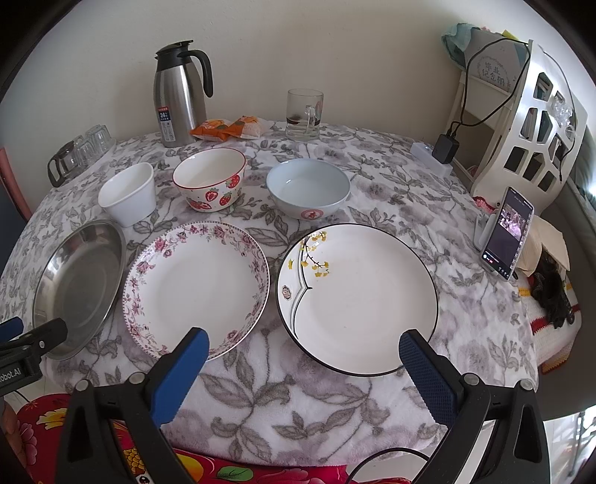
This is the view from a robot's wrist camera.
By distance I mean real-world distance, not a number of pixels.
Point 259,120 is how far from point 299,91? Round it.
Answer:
Around 12 centimetres, point to point.
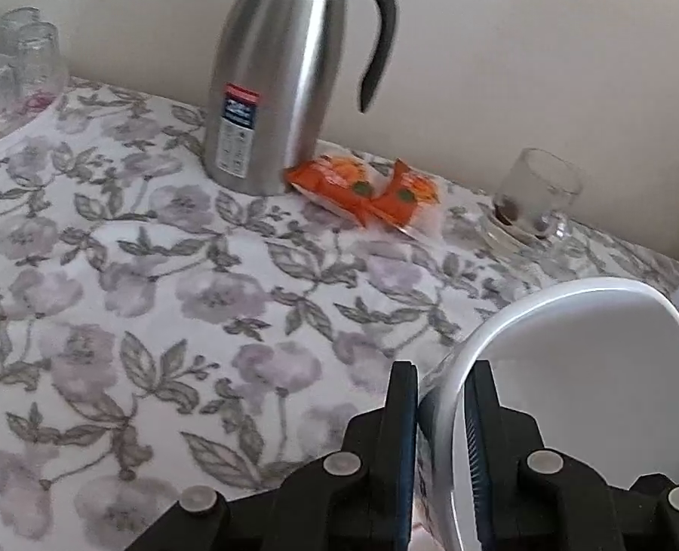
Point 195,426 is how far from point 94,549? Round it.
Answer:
Around 12 centimetres, point to point.
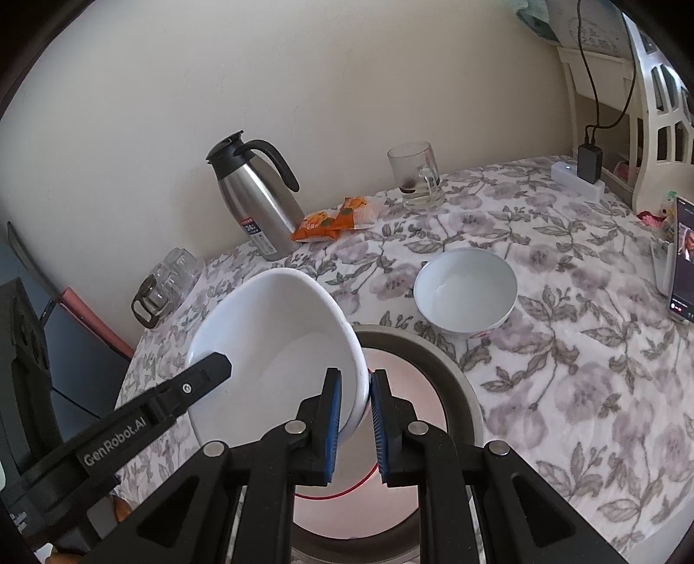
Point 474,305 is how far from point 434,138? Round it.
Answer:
Around 42 centimetres, point to point.
